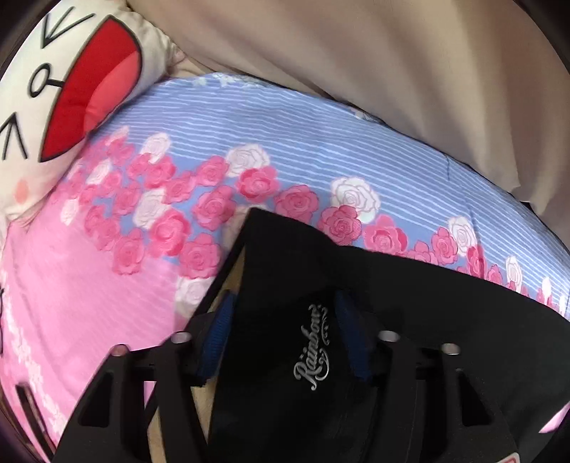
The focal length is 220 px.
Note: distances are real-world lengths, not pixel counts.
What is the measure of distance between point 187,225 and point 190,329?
8.3 cm

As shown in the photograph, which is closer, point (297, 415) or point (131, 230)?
point (297, 415)

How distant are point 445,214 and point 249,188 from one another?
0.527 ft

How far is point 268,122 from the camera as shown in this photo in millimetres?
181

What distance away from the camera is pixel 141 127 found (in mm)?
187

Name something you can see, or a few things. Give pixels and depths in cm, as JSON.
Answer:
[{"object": "black pants", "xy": [410, 321], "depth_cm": 11.7}, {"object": "floral bed", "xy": [249, 142], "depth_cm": 17.1}]

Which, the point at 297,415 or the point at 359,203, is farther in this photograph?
the point at 359,203

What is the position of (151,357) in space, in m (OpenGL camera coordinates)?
(-0.053, -0.046, -0.065)

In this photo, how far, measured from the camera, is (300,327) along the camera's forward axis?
110 mm

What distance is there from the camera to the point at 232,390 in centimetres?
9.1

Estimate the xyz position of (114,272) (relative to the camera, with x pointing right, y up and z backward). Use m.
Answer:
(-0.129, -0.026, -0.126)

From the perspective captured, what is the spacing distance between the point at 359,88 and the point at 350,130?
0.042 m

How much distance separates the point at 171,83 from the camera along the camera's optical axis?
0.213 m

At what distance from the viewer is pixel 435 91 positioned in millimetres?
108

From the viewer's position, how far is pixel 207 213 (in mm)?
146

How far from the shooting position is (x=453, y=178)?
161mm

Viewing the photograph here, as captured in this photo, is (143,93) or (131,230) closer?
(131,230)

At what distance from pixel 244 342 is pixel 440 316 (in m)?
0.129
